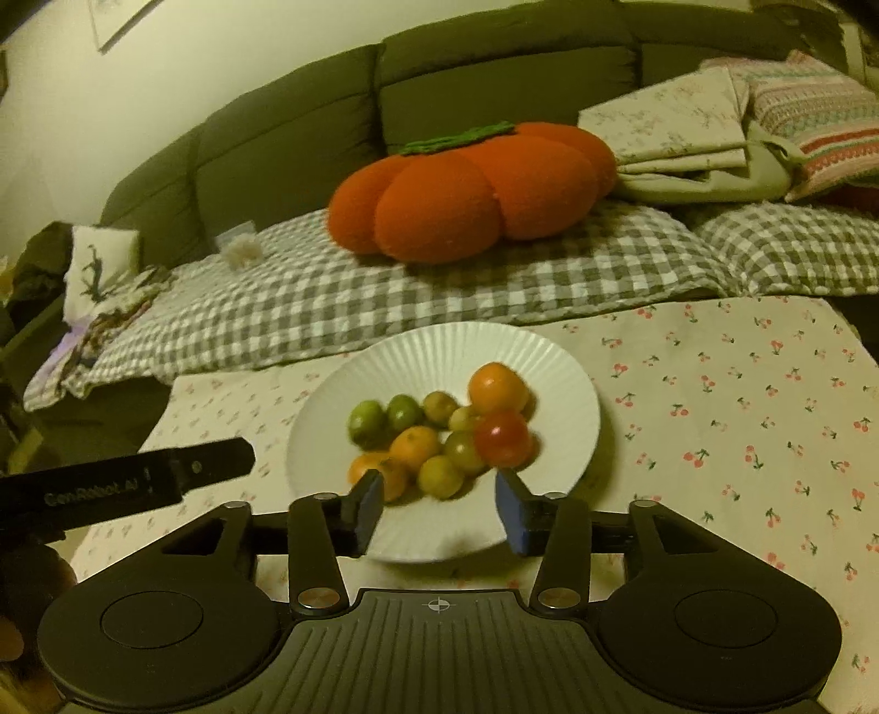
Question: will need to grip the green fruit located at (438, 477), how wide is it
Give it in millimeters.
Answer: 26 millimetres

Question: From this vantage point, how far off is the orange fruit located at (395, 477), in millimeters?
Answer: 238 millimetres

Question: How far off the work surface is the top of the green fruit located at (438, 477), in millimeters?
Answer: 31 millimetres

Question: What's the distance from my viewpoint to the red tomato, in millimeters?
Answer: 234 millimetres

